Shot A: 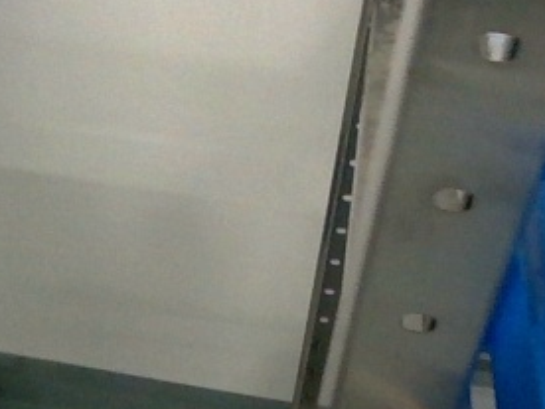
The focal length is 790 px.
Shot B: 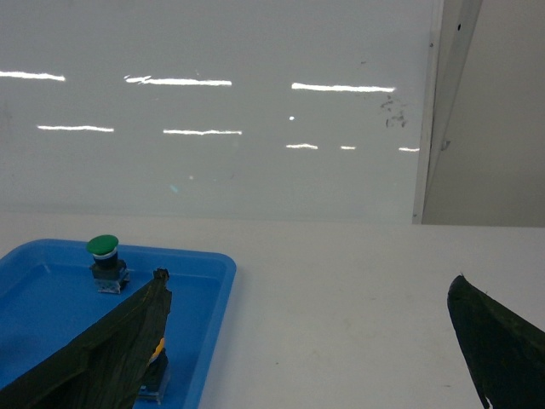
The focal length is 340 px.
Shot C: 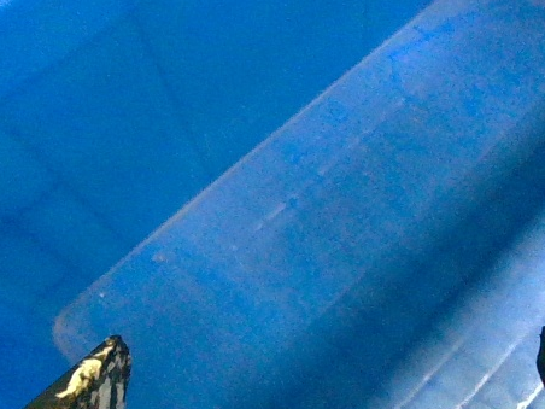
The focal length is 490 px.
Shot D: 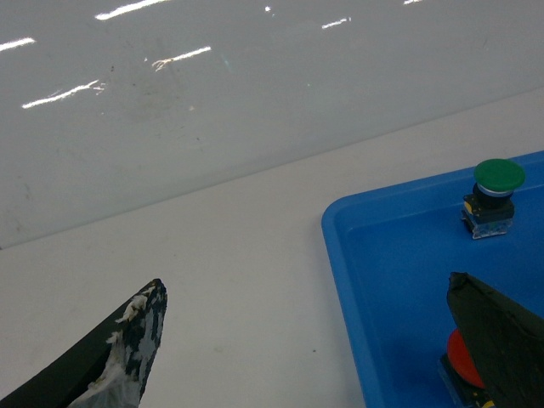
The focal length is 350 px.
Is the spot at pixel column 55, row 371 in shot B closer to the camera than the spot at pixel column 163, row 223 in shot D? yes
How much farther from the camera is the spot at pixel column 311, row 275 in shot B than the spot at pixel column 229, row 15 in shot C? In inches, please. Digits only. 11.0
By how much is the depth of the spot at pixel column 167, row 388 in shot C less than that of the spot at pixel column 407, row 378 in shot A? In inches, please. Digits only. 1.6
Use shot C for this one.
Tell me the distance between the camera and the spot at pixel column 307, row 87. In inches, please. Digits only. 12.6
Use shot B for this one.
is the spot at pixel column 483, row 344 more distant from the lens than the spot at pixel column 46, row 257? no
